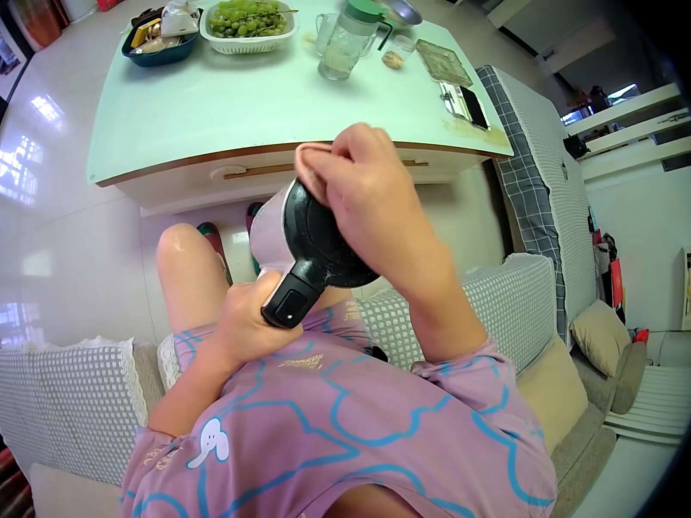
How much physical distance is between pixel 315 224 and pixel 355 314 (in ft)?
1.06

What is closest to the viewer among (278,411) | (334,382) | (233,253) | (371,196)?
(371,196)

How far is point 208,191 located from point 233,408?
73.2 centimetres

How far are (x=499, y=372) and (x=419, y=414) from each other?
4.20 inches

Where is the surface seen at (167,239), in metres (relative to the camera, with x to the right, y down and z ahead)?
(-0.298, -0.036, 0.374)

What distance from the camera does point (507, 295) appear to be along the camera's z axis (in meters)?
0.74

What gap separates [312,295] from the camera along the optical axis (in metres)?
0.24

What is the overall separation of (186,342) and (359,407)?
0.34m

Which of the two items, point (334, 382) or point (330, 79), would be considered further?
point (330, 79)

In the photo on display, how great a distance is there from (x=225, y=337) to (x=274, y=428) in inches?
4.16

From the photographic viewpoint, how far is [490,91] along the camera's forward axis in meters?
0.98

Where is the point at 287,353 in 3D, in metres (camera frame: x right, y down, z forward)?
(-0.079, 0.132, 0.345)

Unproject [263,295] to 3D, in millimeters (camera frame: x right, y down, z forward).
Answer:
(-77, 34, 241)

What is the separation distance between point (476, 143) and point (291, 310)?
77.1 centimetres

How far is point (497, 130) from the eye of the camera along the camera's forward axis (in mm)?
742

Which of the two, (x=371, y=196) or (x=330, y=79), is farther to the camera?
(x=330, y=79)

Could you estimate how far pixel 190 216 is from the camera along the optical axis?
2.561 ft

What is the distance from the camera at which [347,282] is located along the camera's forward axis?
0.26m

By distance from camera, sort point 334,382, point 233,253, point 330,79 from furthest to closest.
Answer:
point 233,253 → point 330,79 → point 334,382

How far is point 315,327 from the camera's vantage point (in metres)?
0.47

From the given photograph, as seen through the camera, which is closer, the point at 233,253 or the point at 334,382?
the point at 334,382

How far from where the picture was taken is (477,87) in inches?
29.47

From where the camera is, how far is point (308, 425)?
203 mm
